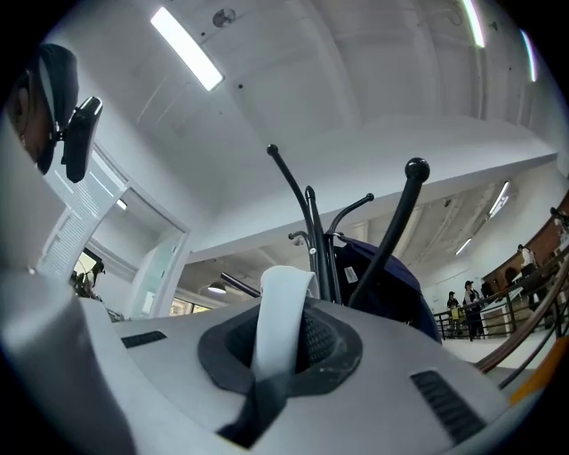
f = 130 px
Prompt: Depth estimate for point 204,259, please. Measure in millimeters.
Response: 1620 mm

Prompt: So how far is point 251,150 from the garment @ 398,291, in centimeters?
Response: 232.4 cm

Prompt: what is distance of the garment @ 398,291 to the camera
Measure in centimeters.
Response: 16.0 cm

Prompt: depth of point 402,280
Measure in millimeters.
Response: 148 mm

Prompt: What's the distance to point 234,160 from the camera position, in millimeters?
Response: 2053 mm

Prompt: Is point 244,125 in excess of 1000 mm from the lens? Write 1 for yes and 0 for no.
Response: 1

